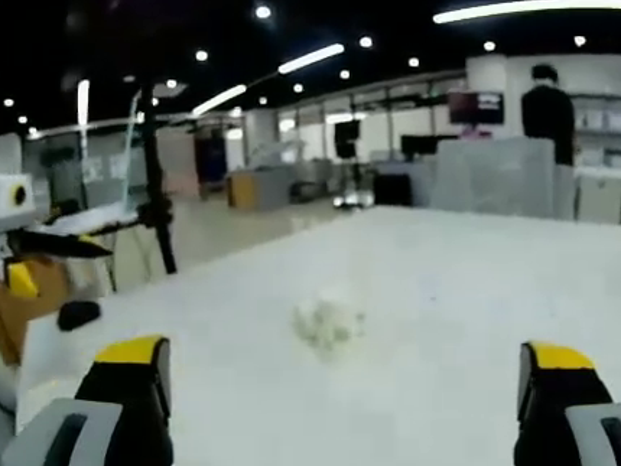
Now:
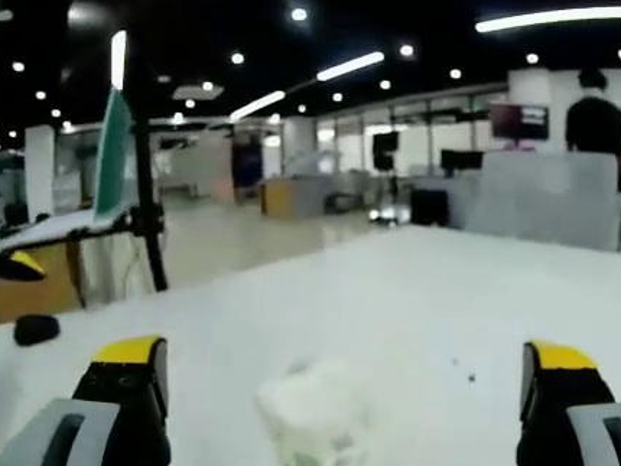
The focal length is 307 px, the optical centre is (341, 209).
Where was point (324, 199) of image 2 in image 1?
[289, 189]
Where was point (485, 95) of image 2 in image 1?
[444, 82]
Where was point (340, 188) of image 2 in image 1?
[303, 177]
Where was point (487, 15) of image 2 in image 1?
[445, 7]
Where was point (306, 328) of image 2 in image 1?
[311, 282]
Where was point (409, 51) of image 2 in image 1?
[368, 42]
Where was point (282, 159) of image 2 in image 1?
[245, 151]
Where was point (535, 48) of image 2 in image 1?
[492, 36]
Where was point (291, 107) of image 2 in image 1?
[252, 100]
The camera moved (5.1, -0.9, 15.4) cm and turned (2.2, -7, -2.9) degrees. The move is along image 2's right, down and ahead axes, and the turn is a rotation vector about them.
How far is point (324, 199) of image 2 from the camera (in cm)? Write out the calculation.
Match in image 1: (289, 189)
Lens distortion: small
Without the rotation = (289, 189) rotated by (-2.2, 7, 2.9) degrees = (328, 199)
Shift in x = 328 − 324 = 4 px, too small to triangulate
Depth ≈ 577.9 cm
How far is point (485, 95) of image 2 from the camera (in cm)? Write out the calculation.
Match in image 1: (444, 82)
Lens distortion: too large to triangulate
Depth ≈ 512.1 cm
